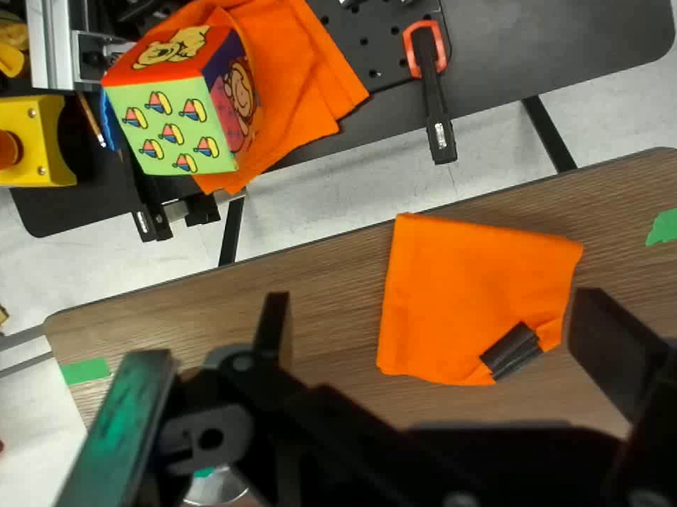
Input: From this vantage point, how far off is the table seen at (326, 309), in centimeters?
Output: 49.6 cm
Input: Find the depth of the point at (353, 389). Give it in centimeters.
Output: 51.3 cm
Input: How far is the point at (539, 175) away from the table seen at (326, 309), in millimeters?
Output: 774 mm
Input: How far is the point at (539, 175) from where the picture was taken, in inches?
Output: 43.1 in
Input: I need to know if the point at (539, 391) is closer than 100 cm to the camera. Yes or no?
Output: yes
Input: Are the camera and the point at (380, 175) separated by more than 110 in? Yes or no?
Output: no
